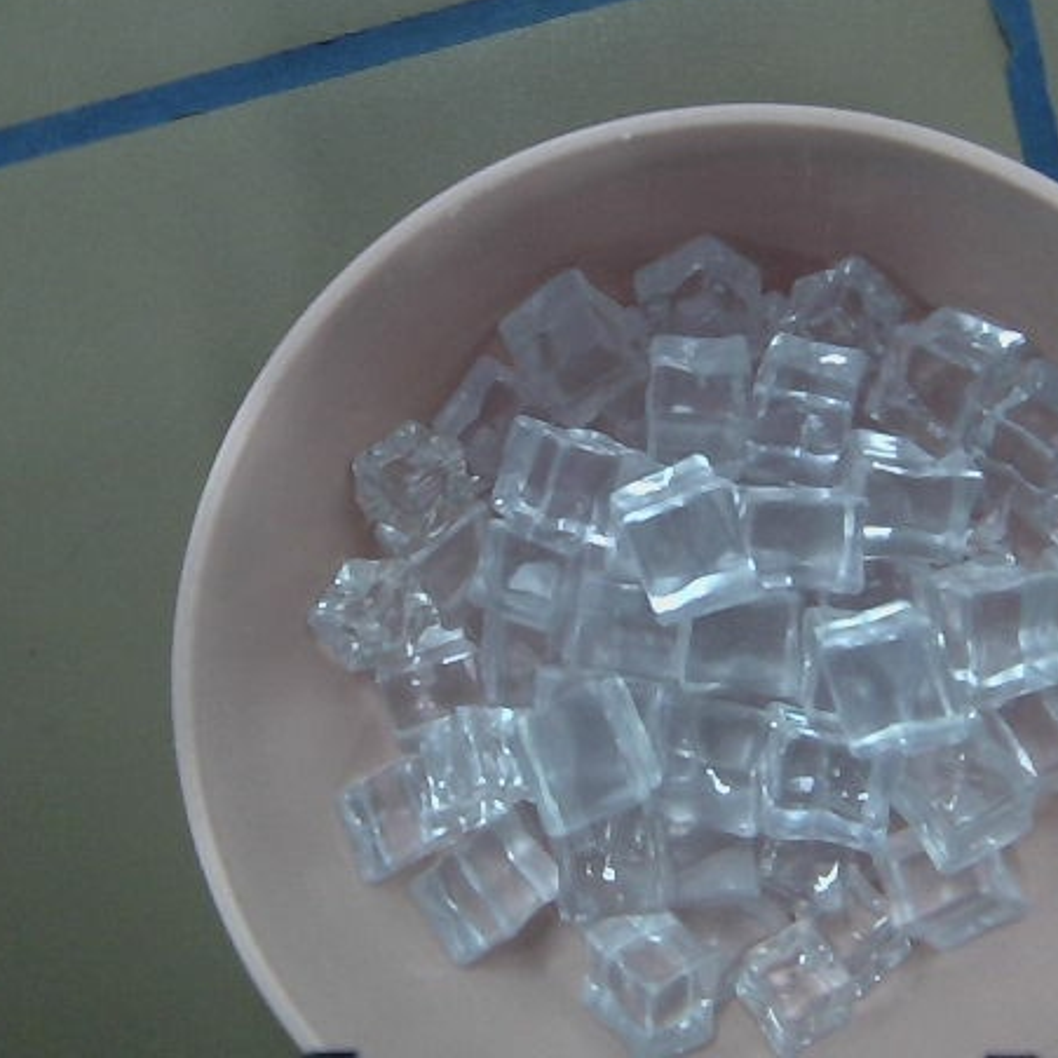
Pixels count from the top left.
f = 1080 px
Q1. 0.06 m of clearance, enough for the ice located at (493, 880)? True or false?
A1. True

Q2. depth from camera for the ice located at (493, 880)
(Unit: meters)
A2. Around 0.236 m

